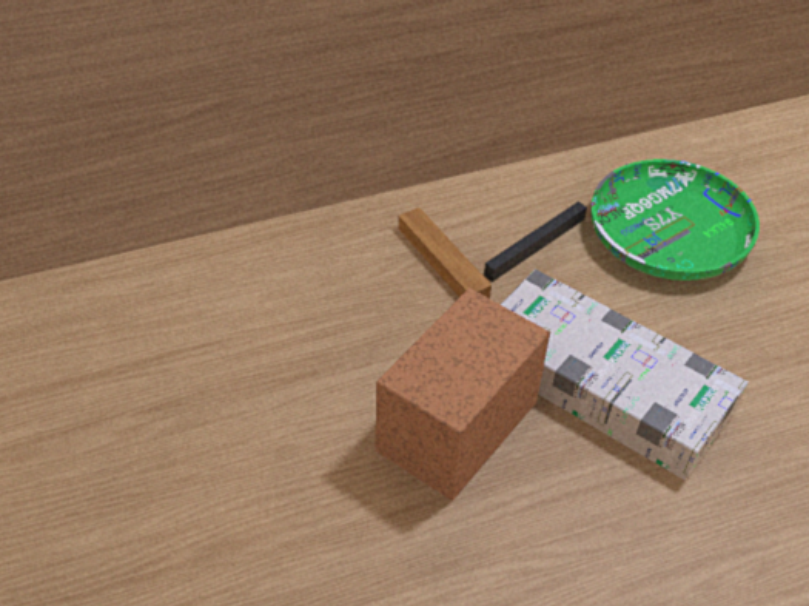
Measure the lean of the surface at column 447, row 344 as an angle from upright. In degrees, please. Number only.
90

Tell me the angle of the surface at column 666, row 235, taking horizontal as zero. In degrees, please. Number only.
0

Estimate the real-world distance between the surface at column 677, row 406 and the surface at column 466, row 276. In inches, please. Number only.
6.7

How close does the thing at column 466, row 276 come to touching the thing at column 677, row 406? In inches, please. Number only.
0.8

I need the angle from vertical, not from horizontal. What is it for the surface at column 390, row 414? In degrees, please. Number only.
0

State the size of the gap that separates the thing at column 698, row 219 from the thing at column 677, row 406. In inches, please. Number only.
2.3

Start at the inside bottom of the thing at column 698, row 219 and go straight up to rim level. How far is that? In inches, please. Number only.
0.6

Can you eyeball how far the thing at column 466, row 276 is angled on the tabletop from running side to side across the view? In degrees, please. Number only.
58

